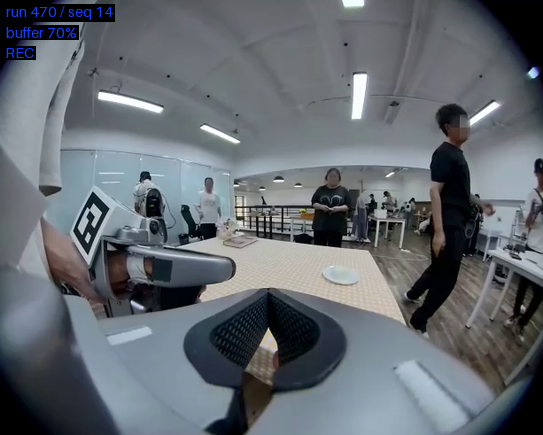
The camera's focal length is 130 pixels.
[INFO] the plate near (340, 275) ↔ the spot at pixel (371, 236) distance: 420cm
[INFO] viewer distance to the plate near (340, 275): 51cm
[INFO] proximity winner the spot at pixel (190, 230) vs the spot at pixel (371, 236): the spot at pixel (190, 230)
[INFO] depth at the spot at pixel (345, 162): 326cm
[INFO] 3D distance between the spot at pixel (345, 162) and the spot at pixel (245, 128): 325cm
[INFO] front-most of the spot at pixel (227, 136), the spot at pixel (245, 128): the spot at pixel (227, 136)
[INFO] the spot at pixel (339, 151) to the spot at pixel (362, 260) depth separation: 265cm
